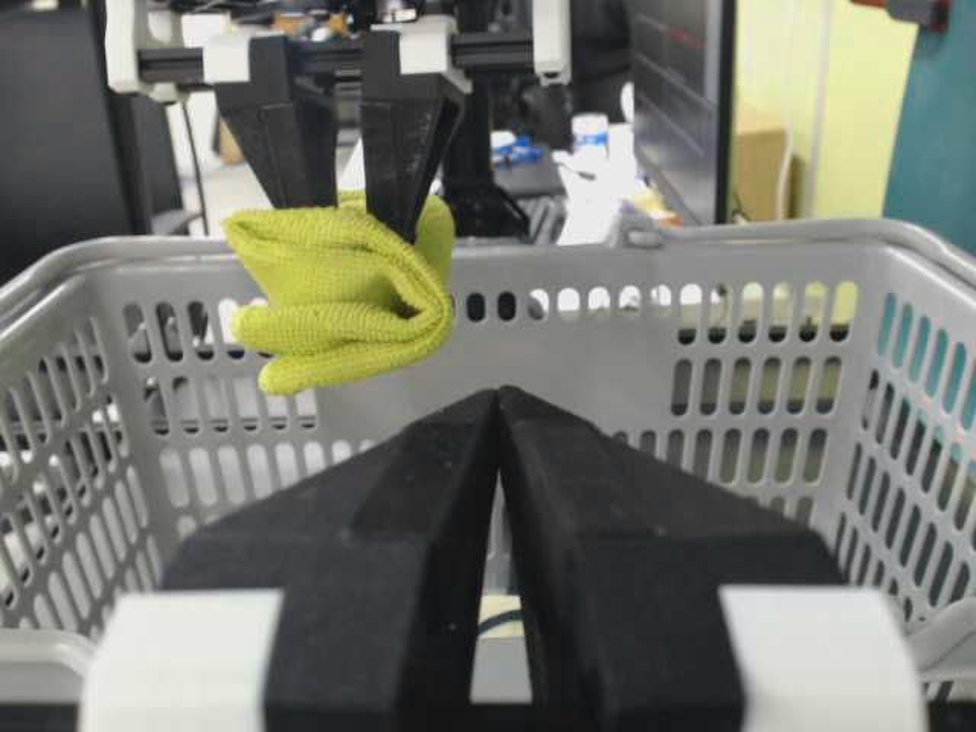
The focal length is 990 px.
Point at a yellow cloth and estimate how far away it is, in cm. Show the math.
Position in the image: (357, 308)
Endpoints: (330, 208), (361, 378)
Size in pixels = √((361 − 330)² + (378 − 208)²) = 173 px
Actual size ≈ 5.4 cm
Distance from the camera = focal length × actual size / size in pixels = 990 × 5.4 / 173 = 30.9 cm
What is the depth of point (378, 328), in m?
0.303
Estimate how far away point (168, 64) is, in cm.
34.5
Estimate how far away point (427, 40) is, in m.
0.328
